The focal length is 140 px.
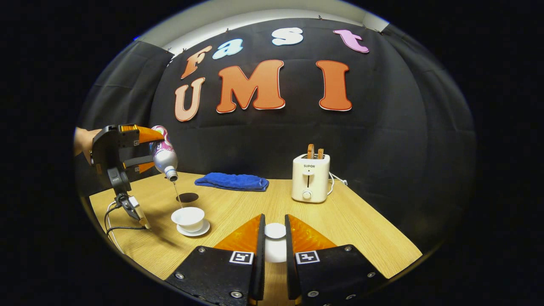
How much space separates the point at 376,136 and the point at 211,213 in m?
0.732

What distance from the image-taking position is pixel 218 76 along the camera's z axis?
2.002 feet

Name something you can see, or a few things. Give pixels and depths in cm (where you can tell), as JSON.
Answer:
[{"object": "teacup", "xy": [188, 217], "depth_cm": 23.5}, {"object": "wooden bench", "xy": [348, 221], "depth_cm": 27.9}, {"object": "lid", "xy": [275, 230]}]

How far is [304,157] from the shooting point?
50.3cm

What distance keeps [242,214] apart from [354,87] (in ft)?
2.323

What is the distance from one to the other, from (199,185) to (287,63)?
0.788 m

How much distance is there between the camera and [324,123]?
0.543m

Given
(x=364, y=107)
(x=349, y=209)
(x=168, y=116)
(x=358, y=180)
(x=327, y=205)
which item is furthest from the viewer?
(x=168, y=116)

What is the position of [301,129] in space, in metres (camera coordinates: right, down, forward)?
(0.123, -0.133, 0.580)

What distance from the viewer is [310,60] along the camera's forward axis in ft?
1.539

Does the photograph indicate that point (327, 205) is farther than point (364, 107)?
No

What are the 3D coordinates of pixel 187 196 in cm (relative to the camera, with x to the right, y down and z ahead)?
(-34.2, 18.3, 43.9)

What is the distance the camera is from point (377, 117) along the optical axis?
45.0 centimetres

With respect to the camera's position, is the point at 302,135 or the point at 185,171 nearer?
the point at 302,135

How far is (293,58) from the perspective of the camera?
0.490 meters

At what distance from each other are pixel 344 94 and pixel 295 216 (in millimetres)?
569

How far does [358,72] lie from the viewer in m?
0.415

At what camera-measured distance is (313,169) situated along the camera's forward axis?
1.271 feet
